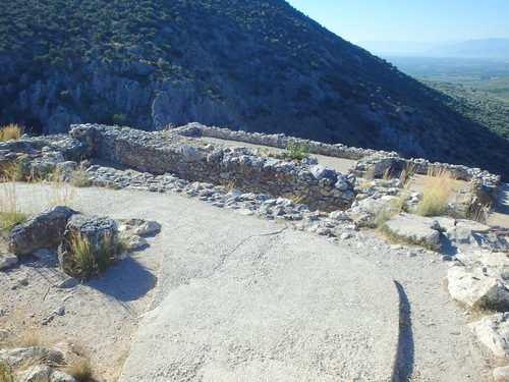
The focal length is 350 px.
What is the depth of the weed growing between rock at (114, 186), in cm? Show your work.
Edge pixels: (107, 185), (121, 188)
Real size ≈ 28.9 cm
Apparent size = √((121 - 107)² + (188 - 185)²) = 14 px
Depth = focal length × real size / apparent size = 350 × 28.9 / 14 = 722.5 cm
